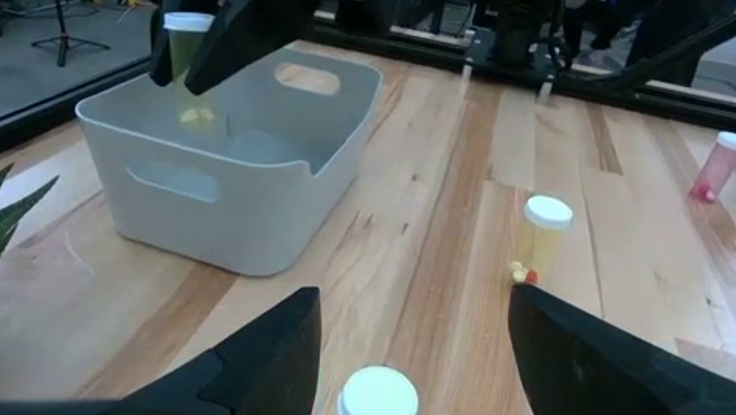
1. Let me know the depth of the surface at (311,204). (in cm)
30.0cm
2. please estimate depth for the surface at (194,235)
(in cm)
29.6cm
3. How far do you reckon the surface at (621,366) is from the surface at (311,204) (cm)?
24.5cm
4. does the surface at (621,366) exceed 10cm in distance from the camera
no
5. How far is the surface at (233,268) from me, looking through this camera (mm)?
306mm
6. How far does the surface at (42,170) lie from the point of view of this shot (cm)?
37.7cm
